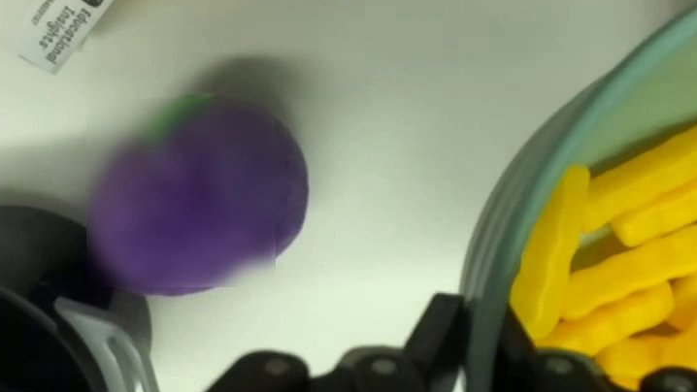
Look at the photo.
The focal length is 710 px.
Measured from the camera, pixel (502, 137) is 30.6 centimetres away.
In the comparison between pixel (247, 186) and pixel (326, 302), the closer to the camera is pixel (247, 186).
The range from the camera to pixel (5, 372) is 33.0 centimetres.
Pixel (15, 10) is at a depth of 27.8 centimetres.
Relative to the camera, pixel (543, 297) sits at a depth of 19.9 centimetres.
